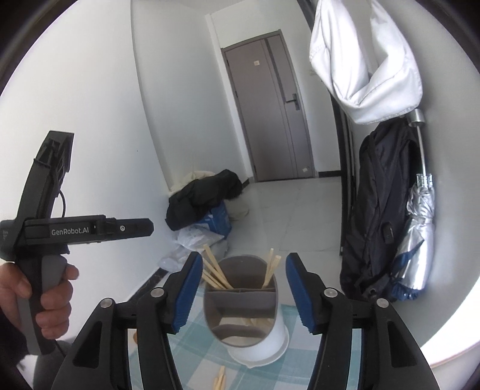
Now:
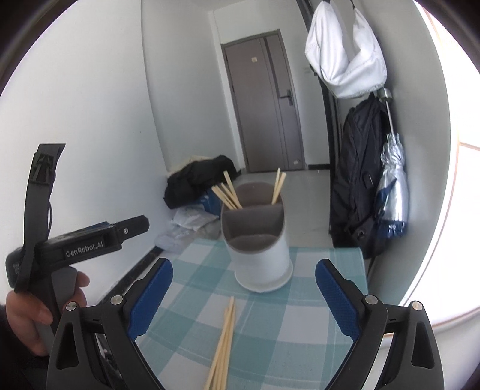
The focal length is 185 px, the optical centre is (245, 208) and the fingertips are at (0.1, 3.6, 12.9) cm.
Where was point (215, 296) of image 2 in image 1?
[206, 362]
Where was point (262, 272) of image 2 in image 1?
[252, 354]
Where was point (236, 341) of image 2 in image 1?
out of view
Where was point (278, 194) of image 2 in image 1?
[271, 276]
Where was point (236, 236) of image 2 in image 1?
[223, 316]
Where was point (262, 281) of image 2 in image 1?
[252, 359]
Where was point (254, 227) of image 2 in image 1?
[244, 307]
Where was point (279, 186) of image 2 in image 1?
[273, 265]
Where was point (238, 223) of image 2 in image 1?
[225, 303]
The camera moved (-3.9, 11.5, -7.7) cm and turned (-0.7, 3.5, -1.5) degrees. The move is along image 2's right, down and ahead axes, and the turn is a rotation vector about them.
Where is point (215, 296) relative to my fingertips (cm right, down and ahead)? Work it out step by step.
Match in image 1: (206, 362)
Lens distortion: too large to triangulate
Depth ≈ 32.9 cm
Right of the camera ≈ -5.8 cm
Down from the camera ≈ 17.2 cm
Offset = (right, down, depth) - fingertips = (-5.8, 17.2, 32.9) - (0.1, 3.6, 12.9) = (-5.9, 13.6, 20.0) cm
Between the fingers? no
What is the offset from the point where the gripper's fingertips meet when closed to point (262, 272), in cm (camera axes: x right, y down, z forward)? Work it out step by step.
Match in image 1: (252, 354)
Lens distortion: too large to triangulate
Depth ≈ 29.4 cm
Right of the camera ≈ 2.9 cm
Down from the camera ≈ 10.8 cm
Offset = (right, down, depth) - fingertips = (2.9, 10.8, 29.4) - (0.1, 3.6, 12.9) = (2.8, 7.2, 16.5) cm
Between the fingers? no
